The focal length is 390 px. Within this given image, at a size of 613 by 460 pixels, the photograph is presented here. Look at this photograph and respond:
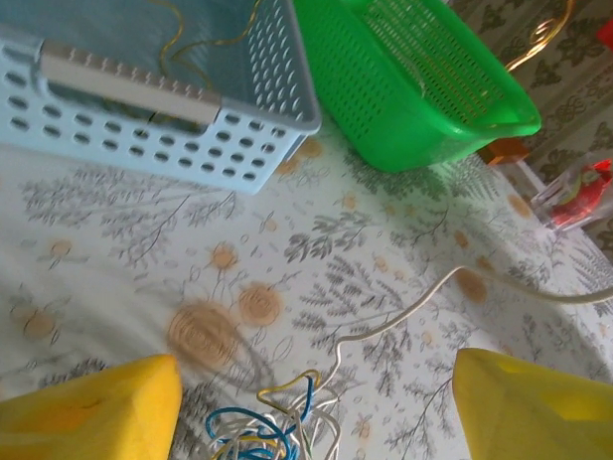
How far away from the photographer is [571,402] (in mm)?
71

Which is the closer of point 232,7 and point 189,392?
point 189,392

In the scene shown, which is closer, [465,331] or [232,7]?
[465,331]

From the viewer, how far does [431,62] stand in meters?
0.524

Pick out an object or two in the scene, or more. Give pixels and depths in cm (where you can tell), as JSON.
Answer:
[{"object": "knot", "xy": [261, 438], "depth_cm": 18.9}, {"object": "whitish cable", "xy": [415, 304]}, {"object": "yellow cord", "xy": [219, 42]}]

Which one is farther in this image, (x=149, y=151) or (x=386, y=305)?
(x=386, y=305)

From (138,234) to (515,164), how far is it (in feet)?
1.873

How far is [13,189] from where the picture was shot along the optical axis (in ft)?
0.689

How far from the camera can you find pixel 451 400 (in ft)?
0.905

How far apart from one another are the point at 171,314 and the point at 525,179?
56.4 centimetres

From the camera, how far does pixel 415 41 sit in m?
0.534

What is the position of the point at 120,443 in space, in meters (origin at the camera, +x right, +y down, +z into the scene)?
(-0.033, 0.038, 0.068)

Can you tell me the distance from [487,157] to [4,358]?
557mm

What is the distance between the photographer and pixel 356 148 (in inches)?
15.17

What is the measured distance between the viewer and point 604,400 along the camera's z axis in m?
0.066

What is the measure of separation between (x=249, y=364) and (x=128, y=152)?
14.5 centimetres

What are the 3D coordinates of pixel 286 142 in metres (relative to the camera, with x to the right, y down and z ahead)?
(-0.012, -0.055, 0.243)

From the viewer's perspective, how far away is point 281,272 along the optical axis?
0.267 m
